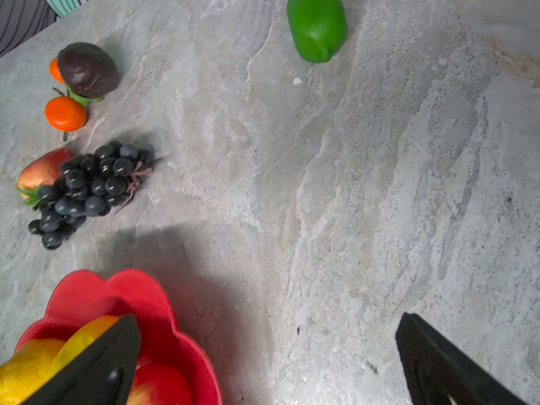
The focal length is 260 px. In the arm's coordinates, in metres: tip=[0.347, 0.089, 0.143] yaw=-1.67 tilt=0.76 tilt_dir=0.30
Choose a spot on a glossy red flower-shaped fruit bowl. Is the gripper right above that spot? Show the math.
Glossy red flower-shaped fruit bowl: pixel (86, 297)
Spot straight below the gripper: (322, 278)
Offset right in the image ≈ -0.229 m
Offset up in the image ≈ -0.021 m
Image right, in the arm's axes = (cos(yaw), sin(yaw)) = (cos(-1.67), sin(-1.67)) = (-0.099, -0.995)
Image up, in the arm's axes = (-sin(yaw), cos(yaw)) = (0.995, -0.099)
Move = offset right × image right + offset up × image up = -0.229 × (-0.099, -0.995) + (-0.021) × (0.995, -0.099) = (0.002, 0.230) m
Target = tip + move = (0.347, 0.089) + (0.002, 0.230) = (0.349, 0.319) m
Length of the move = √(0.002² + 0.230²) = 0.230 m
Lined up (within 0.02 m)? 0.230 ≥ 0.02, so no
